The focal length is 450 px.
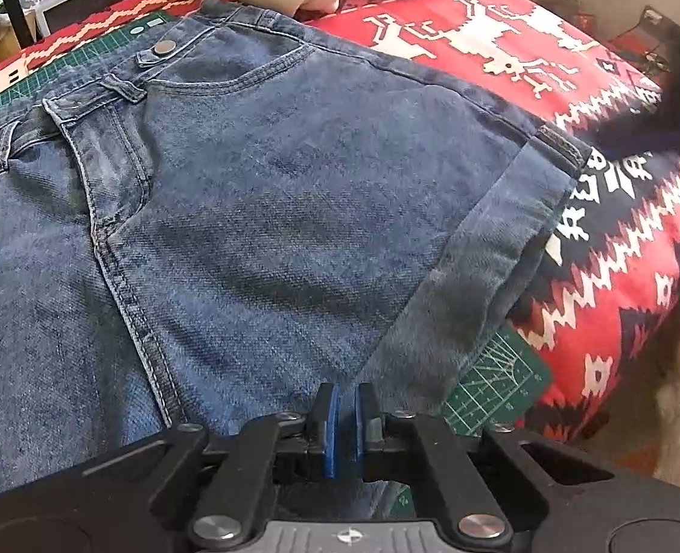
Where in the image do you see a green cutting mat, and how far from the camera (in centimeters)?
(496, 378), 18.7 centimeters

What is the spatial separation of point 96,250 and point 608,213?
0.294 m

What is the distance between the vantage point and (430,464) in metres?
0.079

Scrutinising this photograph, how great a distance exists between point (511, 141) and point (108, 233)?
237mm

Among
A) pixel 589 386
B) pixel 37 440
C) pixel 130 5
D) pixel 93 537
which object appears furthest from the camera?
pixel 130 5

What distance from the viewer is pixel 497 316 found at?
7.92 inches

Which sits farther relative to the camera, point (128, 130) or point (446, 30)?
point (446, 30)

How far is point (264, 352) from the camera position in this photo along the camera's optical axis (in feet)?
0.599

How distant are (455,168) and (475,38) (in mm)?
190

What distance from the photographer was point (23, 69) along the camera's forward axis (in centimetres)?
33.8

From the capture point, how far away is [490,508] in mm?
63

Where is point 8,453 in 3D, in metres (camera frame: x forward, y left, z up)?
(0.151, 0.152, -0.078)

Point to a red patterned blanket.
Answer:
(472, 28)

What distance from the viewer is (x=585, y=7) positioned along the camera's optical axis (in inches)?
43.90

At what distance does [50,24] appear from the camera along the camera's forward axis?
1125 millimetres

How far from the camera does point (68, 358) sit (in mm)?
175

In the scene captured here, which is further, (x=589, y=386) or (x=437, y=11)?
(x=437, y=11)

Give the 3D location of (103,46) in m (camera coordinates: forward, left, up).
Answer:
(0.339, 0.223, 0.217)

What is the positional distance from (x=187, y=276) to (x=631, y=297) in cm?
23.2
